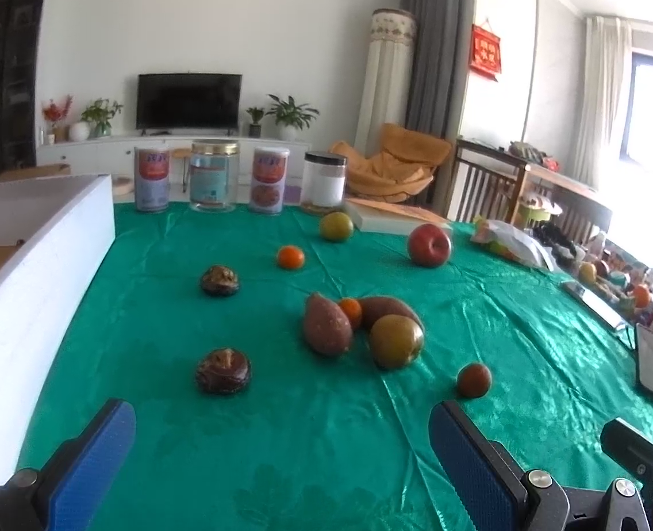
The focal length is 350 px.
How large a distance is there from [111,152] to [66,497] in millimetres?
3041

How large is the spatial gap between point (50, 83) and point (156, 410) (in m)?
3.350

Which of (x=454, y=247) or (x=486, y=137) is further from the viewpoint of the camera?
(x=486, y=137)

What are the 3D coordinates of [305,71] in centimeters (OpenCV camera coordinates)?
(-13.1, -169.5, 276.3)

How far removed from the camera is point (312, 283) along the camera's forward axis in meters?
0.429

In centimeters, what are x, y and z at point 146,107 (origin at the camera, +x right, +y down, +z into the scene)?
(-144.0, -136.3, 248.7)

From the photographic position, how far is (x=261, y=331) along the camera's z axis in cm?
32.7

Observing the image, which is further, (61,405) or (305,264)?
(305,264)

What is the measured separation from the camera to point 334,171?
2.175 ft

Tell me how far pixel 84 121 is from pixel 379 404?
3186mm

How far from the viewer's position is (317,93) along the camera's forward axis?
113.37 inches

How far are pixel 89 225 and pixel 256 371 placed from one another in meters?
0.253

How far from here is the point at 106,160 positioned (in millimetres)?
2407

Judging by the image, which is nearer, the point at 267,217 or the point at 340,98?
the point at 267,217

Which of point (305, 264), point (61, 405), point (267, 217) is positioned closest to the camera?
point (61, 405)

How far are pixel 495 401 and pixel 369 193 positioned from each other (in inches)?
75.07

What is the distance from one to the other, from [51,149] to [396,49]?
2.979m

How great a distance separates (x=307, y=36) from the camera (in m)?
2.628

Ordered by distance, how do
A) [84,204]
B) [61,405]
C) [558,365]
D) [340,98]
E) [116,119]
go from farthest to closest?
1. [340,98]
2. [116,119]
3. [558,365]
4. [84,204]
5. [61,405]

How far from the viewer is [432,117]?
2.577 metres

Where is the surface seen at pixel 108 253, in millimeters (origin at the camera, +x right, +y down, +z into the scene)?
(-289, -21, 412)

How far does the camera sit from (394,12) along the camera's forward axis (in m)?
2.418

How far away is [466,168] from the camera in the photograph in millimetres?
2428
